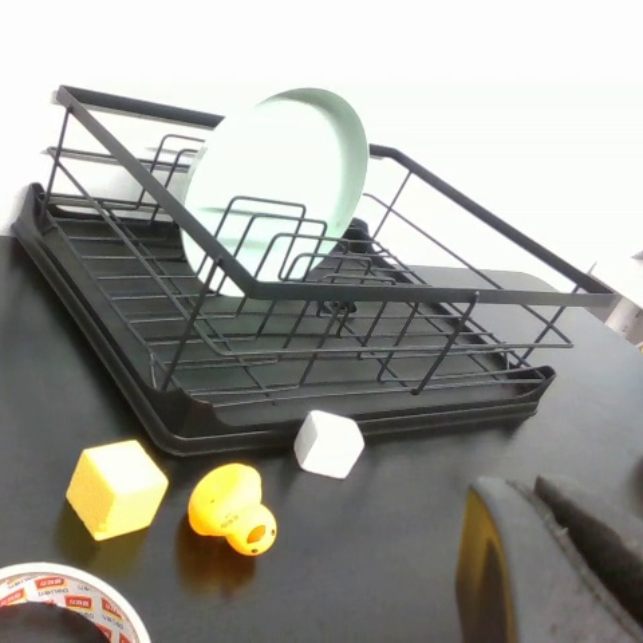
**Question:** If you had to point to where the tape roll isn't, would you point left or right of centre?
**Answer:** right

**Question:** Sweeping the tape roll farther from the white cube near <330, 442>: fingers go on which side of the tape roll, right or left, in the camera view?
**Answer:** right

